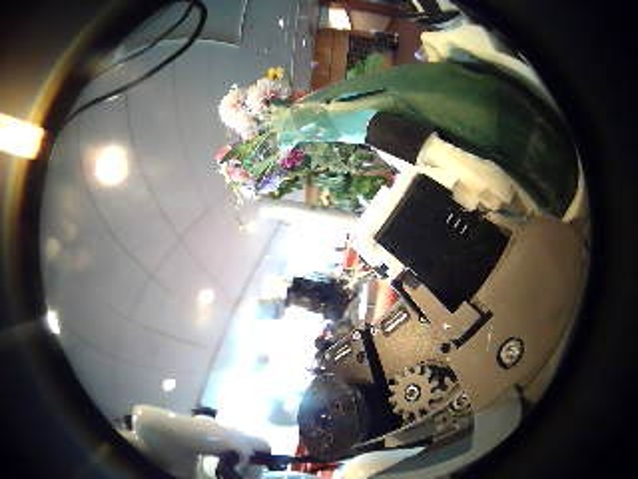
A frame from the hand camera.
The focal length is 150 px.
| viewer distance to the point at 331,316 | 10 in |
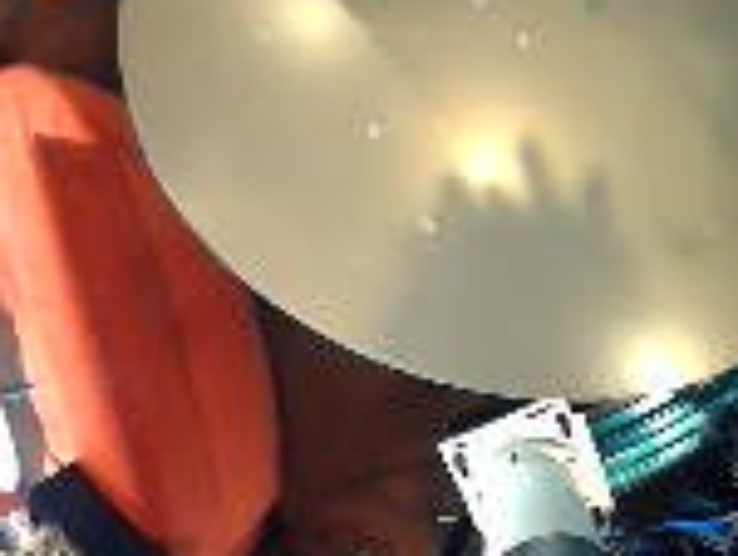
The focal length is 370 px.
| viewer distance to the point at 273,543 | 45 in |
